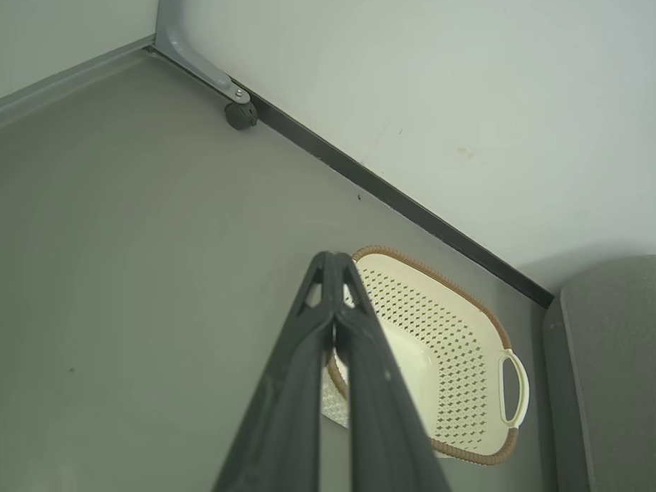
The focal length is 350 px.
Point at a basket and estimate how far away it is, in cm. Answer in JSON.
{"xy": [446, 337], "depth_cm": 60.7}
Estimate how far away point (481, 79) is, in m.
0.588
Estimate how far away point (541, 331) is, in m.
0.833
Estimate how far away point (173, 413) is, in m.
0.418
